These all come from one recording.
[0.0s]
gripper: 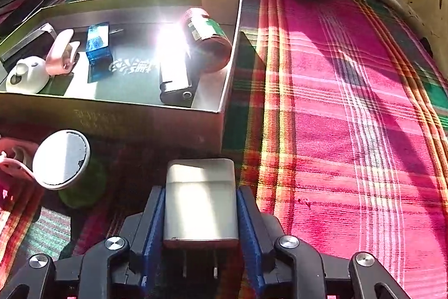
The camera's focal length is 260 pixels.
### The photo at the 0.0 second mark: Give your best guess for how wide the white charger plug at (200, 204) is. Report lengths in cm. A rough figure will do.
3cm

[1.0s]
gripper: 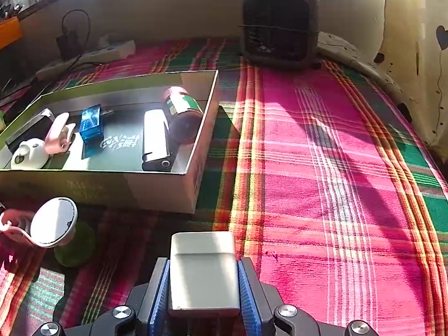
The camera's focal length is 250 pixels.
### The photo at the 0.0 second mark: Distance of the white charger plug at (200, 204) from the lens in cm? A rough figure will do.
11cm

